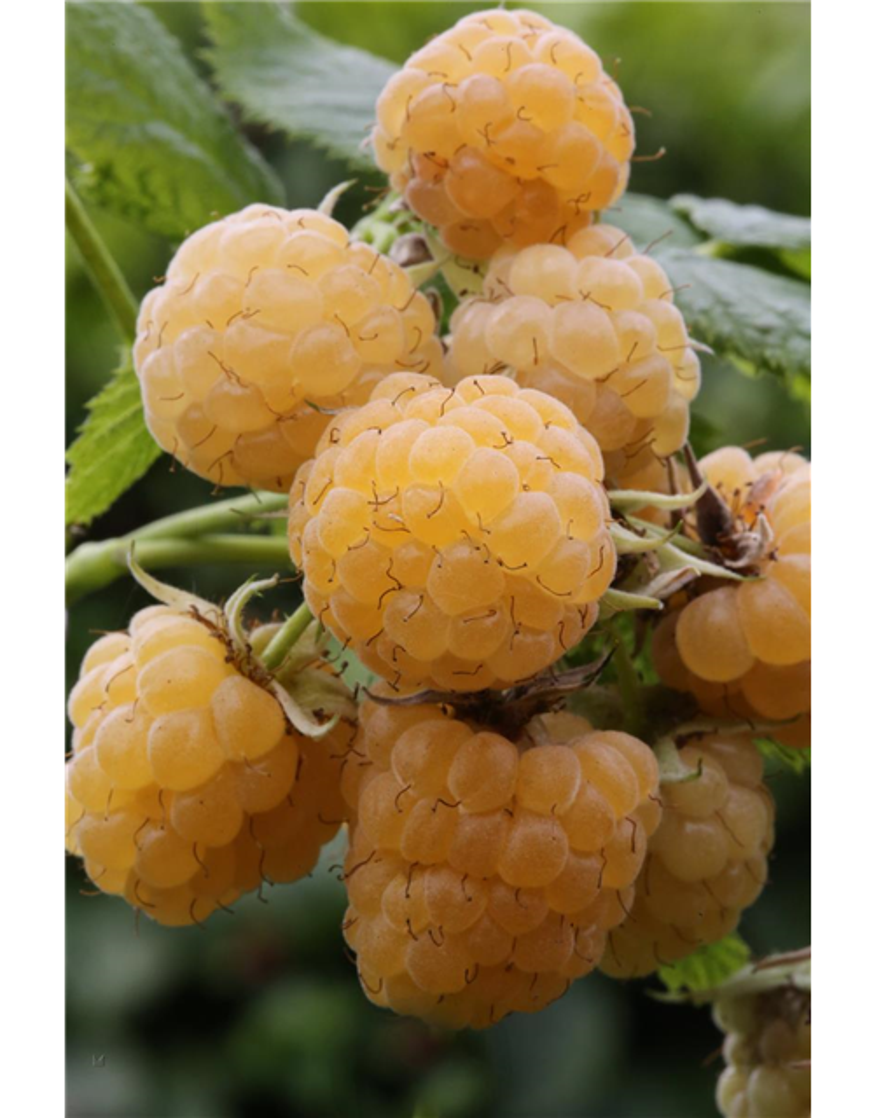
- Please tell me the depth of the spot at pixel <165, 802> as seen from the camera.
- It's roughly 13.1 centimetres from the lens.
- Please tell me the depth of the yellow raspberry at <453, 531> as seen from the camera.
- It's roughly 11.7 centimetres from the lens.
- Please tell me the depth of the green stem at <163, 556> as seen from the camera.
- It's roughly 16.3 centimetres from the lens.
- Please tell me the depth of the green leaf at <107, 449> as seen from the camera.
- It's roughly 16.0 centimetres from the lens.
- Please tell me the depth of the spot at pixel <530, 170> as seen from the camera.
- It's roughly 13.5 centimetres from the lens.
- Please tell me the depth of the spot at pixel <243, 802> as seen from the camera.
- It's roughly 13.0 centimetres from the lens.
